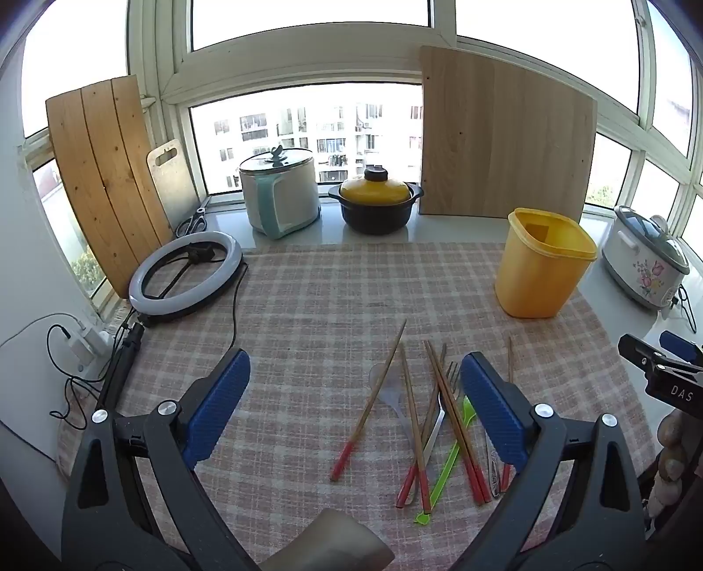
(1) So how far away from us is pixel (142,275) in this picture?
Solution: around 17.2 inches
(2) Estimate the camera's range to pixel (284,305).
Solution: around 16.1 inches
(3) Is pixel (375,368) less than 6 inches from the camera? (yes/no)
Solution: no
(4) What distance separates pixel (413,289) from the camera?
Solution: around 16.9 inches
